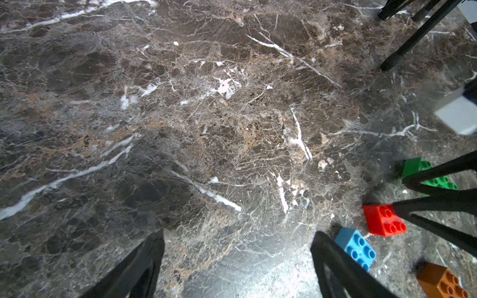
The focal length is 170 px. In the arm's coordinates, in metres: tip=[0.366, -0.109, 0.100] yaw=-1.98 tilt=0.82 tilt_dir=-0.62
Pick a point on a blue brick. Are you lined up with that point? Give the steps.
Blue brick: pixel (357, 248)
Going straight down, the gripper lands at: (216, 224)
Offset right in the picture ≈ 0.152 m
Offset up in the picture ≈ -0.024 m
Picture right, in the arm's axes = (cos(yaw), sin(yaw)) = (cos(-1.98), sin(-1.98)) = (-0.398, -0.917)
Picture up, in the arm's axes = (-sin(yaw), cos(yaw)) = (0.917, -0.398)
Move = offset right × picture right + offset up × picture up = 0.152 × (-0.398, -0.917) + (-0.024) × (0.917, -0.398) = (-0.083, -0.130) m
Target = tip + move = (0.366, -0.109) + (-0.083, -0.130) = (0.283, -0.239) m
Length of the move = √((-0.083)² + (-0.130)²) = 0.154 m
Lined up (within 0.02 m)? 0.154 ≥ 0.02, so no
